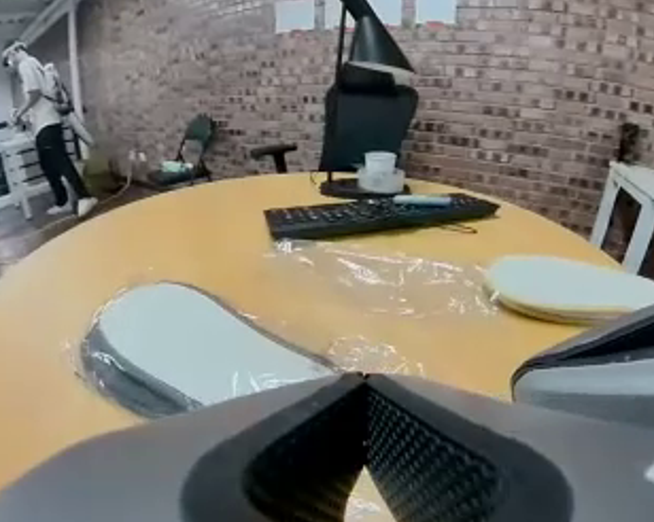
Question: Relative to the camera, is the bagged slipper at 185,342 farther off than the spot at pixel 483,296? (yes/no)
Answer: No

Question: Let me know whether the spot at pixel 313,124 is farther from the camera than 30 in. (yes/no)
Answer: Yes

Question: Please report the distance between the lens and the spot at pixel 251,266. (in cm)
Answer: ~44.9 cm

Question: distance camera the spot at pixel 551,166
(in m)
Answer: ~1.384 m

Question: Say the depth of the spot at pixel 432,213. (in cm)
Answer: ~54.1 cm

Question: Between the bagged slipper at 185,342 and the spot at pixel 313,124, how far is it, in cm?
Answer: ~198.2 cm

